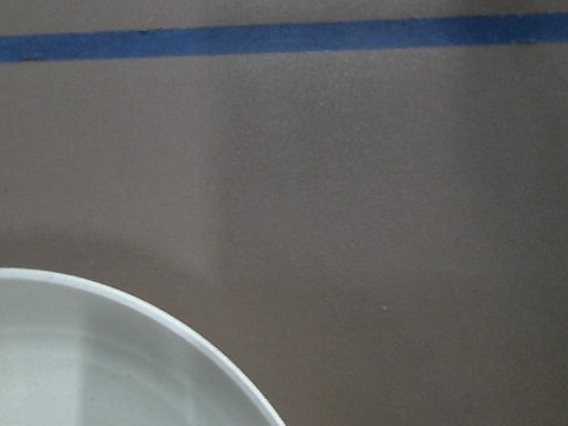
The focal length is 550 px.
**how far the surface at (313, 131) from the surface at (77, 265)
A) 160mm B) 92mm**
B

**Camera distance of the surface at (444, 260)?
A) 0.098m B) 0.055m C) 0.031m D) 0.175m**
D

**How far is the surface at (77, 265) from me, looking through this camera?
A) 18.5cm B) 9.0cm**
A

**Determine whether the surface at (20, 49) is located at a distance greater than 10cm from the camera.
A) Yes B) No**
A

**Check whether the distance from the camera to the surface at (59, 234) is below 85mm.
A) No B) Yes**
A

